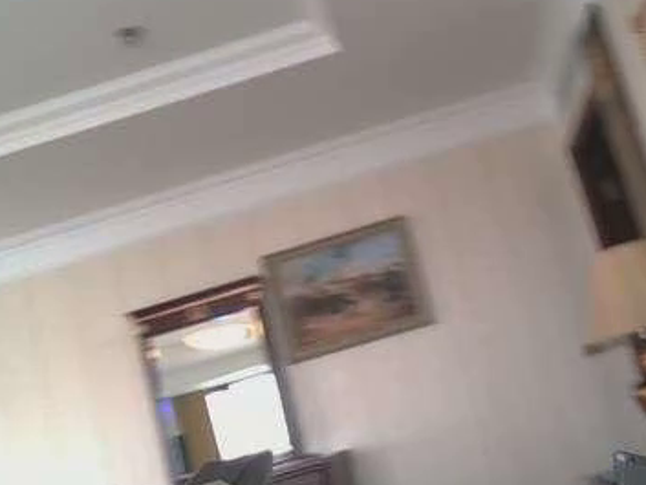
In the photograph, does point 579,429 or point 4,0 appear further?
point 579,429

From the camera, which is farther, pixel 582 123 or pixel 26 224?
pixel 26 224

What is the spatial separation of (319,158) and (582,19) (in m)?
1.652

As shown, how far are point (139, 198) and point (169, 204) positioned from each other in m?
0.156

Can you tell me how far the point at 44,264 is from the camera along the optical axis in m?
4.253

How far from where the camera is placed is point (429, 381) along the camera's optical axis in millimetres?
3671

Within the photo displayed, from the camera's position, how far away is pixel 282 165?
4.072 metres

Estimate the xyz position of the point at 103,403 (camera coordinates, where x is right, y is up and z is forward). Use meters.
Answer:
(-1.184, -0.885, 4.011)

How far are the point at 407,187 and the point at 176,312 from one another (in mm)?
1412

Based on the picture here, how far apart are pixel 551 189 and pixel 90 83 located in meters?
2.274

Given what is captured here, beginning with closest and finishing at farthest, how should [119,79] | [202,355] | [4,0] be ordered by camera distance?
1. [4,0]
2. [119,79]
3. [202,355]

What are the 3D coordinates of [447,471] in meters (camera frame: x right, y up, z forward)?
(0.636, -1.174, 3.556)

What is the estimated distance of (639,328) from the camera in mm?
2155

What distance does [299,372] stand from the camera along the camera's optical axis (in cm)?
382.4

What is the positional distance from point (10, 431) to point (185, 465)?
104.7 centimetres

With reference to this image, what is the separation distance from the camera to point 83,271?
419.7 cm

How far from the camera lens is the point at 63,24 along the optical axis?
9.012ft

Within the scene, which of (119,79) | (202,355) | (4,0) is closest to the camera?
(4,0)

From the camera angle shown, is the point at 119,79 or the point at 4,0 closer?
the point at 4,0

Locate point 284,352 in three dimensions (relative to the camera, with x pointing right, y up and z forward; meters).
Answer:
(-0.197, -0.591, 3.854)

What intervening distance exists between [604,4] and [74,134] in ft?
7.292

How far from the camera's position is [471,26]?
3.145 metres

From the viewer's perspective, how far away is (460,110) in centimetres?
391.1
